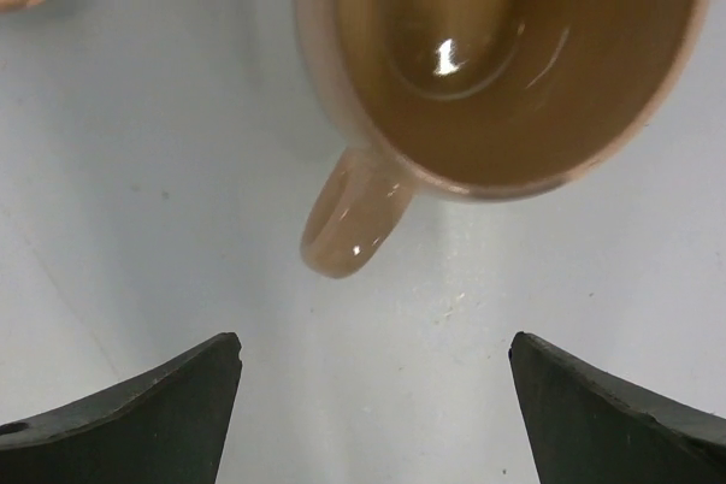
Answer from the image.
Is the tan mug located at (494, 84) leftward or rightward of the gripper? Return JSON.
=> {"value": "right"}
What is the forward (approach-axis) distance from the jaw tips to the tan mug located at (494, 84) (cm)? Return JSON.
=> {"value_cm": 8.8}
